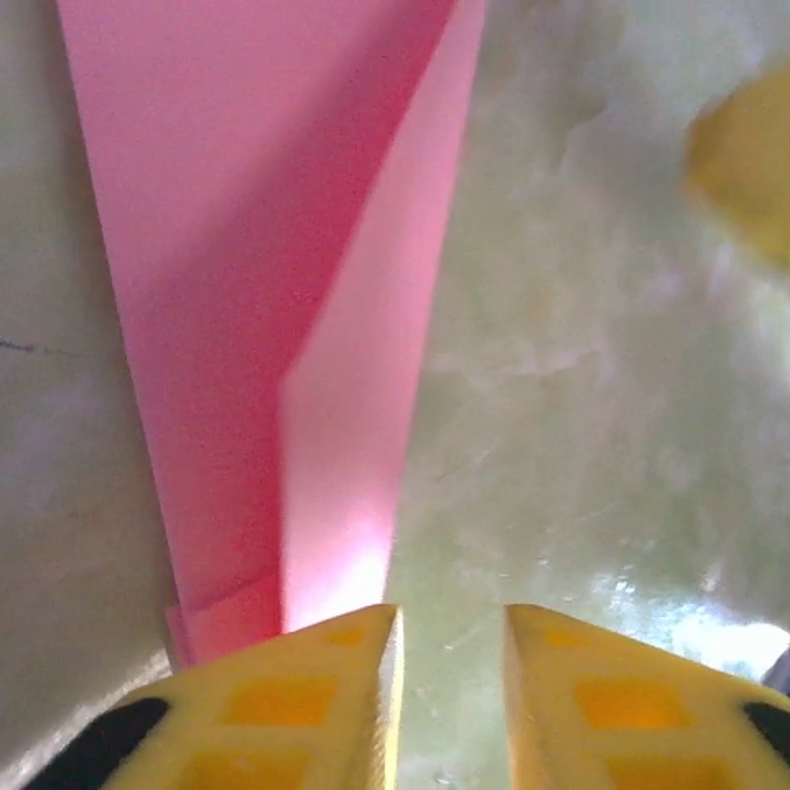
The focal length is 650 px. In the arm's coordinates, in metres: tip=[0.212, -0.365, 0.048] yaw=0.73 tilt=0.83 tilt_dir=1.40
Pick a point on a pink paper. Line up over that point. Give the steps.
Pink paper: at (274, 139)
Spot straight below the gripper: (334, 547)
Error right in the picture: about -0.013 m
Error up in the picture: about 0.072 m
Picture right, in the arm's axes = (cos(yaw), sin(yaw)) = (cos(0.73), sin(0.73)) = (0.745, 0.667)
Picture up, in the arm's axes = (-sin(yaw), cos(yaw)) = (-0.667, 0.745)
Move = error right * picture right + error up * picture up = -0.013 * (0.745, 0.667) + 0.072 * (-0.667, 0.745) = (-0.058, 0.045) m
New position = tip + move = (0.212, -0.365) + (-0.058, 0.045) = (0.154, -0.320) m
Length of the move = sqrt((-0.058)^2 + 0.045^2) = 0.073 m
Lined up before the move (within 0.02 m)? 0.073 >= 0.02, so no
